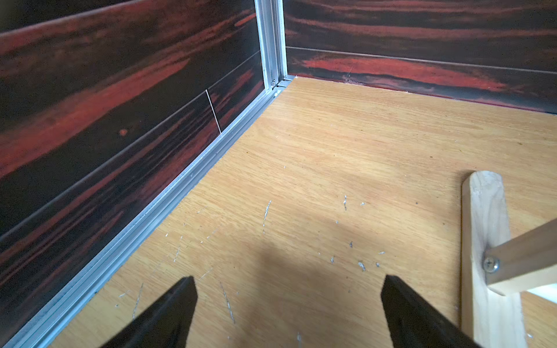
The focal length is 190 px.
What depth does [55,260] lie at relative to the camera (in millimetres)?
213

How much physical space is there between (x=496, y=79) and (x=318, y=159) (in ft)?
1.016

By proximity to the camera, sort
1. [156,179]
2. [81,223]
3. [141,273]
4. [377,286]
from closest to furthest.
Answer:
[377,286] < [141,273] < [81,223] < [156,179]

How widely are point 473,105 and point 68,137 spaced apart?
0.527 metres

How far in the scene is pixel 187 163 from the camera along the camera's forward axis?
32.5cm

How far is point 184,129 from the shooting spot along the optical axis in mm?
306

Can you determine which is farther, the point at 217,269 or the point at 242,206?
the point at 242,206

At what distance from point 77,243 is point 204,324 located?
197mm

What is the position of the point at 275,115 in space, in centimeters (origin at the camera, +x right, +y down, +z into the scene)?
(-1.7, -9.7, 33.2)

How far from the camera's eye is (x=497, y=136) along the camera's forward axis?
0.259 m

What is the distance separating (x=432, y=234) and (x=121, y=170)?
1.158 ft

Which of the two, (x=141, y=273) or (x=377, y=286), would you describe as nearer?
(x=377, y=286)

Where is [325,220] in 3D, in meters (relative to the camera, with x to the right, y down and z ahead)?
(0.041, 0.042, 0.199)

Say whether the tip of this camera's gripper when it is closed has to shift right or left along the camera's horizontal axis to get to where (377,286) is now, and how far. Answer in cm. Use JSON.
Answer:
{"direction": "right", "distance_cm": 7.3}

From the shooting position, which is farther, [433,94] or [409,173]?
[433,94]

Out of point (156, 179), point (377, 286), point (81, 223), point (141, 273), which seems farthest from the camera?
point (156, 179)

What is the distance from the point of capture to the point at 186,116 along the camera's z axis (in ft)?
1.001

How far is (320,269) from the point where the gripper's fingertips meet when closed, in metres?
0.083

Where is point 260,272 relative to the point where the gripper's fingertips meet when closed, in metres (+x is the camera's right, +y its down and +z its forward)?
(-0.022, 0.029, 0.076)

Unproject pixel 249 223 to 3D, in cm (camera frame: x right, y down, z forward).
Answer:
(-3.8, 4.6, 20.4)

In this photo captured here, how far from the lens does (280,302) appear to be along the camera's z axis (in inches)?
6.11

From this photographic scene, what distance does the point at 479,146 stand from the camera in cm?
25.0

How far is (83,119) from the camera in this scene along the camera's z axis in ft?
0.665

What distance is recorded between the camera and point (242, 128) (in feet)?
1.061

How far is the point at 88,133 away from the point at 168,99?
3.97 inches

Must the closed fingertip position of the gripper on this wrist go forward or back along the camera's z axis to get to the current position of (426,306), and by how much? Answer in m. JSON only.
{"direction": "back", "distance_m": 0.017}

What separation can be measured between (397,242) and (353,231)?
3.9cm
